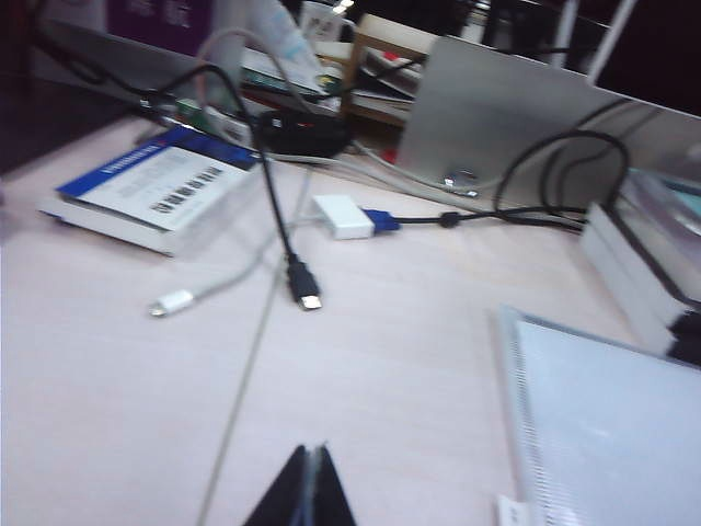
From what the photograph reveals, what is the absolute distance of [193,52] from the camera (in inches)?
21.20

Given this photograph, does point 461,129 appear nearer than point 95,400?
No

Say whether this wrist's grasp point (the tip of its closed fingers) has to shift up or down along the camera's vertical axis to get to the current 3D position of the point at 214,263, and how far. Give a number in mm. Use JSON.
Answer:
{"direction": "up", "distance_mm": 38}

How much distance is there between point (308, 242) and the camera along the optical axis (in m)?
0.436

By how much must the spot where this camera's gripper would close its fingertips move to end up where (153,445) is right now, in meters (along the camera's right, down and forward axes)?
(-0.091, 0.050, 0.149)

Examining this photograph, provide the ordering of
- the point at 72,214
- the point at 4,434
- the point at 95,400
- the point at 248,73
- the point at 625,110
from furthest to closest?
the point at 248,73 → the point at 625,110 → the point at 72,214 → the point at 95,400 → the point at 4,434

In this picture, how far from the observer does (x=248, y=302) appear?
34.9 centimetres

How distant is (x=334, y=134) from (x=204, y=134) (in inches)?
5.92

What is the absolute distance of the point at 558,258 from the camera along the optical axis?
0.540 meters

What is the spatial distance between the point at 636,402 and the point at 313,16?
0.838 meters

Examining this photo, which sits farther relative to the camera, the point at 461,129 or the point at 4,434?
the point at 461,129

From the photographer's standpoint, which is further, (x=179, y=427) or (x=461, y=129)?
(x=461, y=129)

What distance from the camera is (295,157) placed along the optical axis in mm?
567

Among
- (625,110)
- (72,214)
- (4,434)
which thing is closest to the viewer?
(4,434)

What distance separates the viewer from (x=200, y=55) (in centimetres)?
51.7

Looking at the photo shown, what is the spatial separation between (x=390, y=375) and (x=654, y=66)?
0.312 meters

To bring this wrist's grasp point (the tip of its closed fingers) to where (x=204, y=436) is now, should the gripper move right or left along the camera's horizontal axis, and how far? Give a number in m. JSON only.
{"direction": "left", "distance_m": 0.070}

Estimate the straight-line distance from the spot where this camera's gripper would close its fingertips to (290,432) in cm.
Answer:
18.5

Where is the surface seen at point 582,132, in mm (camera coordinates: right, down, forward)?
(237, -141, 532)

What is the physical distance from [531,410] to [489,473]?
6.9 centimetres

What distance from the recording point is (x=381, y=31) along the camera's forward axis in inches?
25.39

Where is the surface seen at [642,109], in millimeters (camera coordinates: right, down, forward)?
(297, -163, 526)

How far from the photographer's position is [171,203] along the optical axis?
1.275 feet

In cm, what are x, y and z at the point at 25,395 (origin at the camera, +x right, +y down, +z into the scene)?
(-16.7, 6.5, 24.9)

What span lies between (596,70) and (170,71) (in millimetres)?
431

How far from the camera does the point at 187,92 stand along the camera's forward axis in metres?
0.565

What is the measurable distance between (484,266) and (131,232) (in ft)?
1.020
